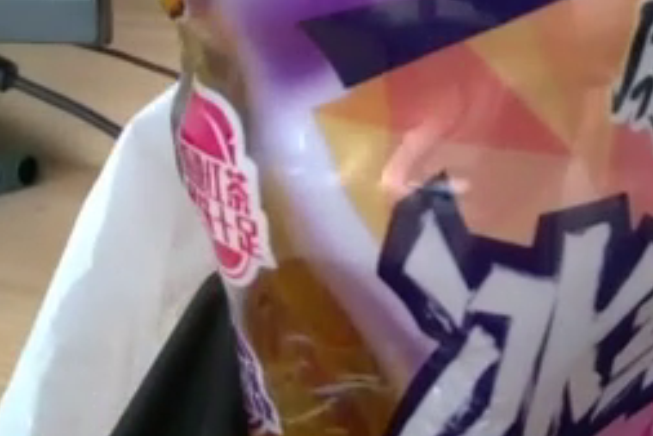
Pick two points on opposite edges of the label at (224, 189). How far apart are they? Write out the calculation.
Real size ≈ 1.7 cm
Opposite edges: (191, 93), (255, 275)
Apparent size = √((255 − 191)² + (275 − 93)²) = 193 px
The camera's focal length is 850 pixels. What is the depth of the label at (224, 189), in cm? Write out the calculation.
Distance = focal length × real size / apparent size = 850 × 1.7 / 193 = 7.5 cm
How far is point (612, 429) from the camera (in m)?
0.078
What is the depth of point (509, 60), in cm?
6.0
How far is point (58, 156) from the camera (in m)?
0.504
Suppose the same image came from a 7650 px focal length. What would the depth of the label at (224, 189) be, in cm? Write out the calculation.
Distance = focal length × real size / apparent size = 7650 × 1.7 / 193 = 67.4 cm
